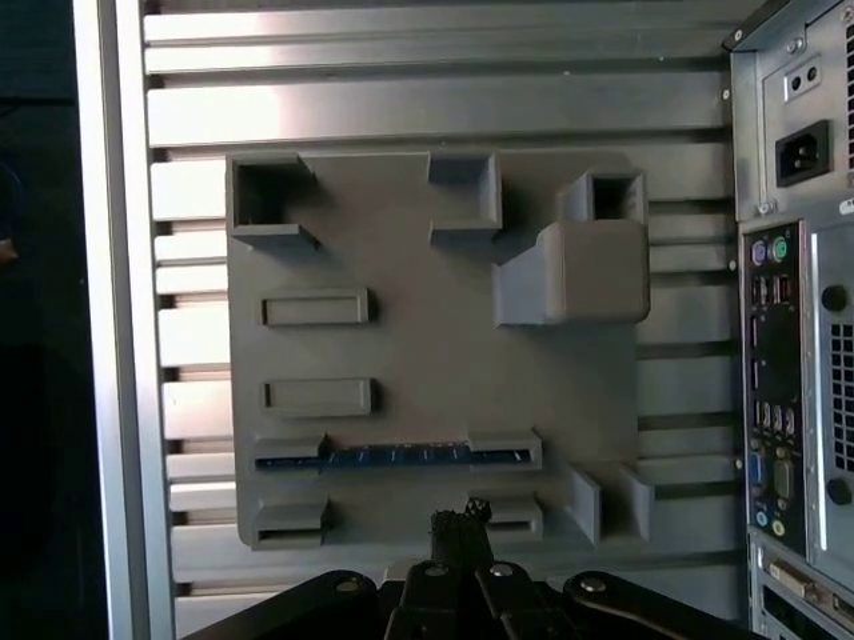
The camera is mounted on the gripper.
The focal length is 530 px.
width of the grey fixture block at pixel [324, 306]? The grey fixture block at pixel [324, 306] is approximately 1.8 centimeters in width.
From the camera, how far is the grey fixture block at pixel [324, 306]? From the lens, the grey fixture block at pixel [324, 306] is about 26.9 centimeters away.
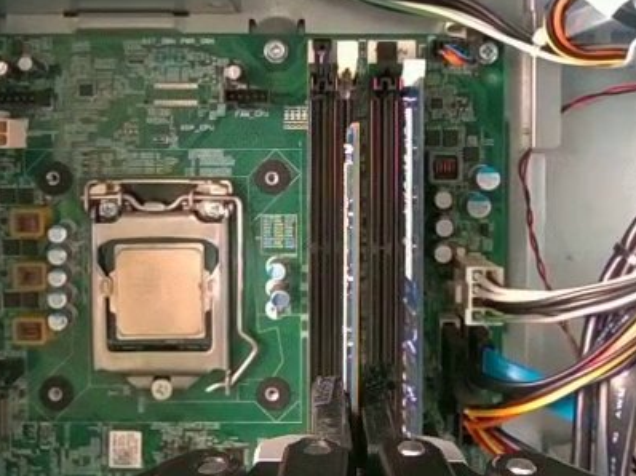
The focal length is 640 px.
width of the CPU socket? The CPU socket is approximately 4.9 centimeters in width.
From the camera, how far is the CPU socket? From the lens, the CPU socket is about 21.4 centimeters away.
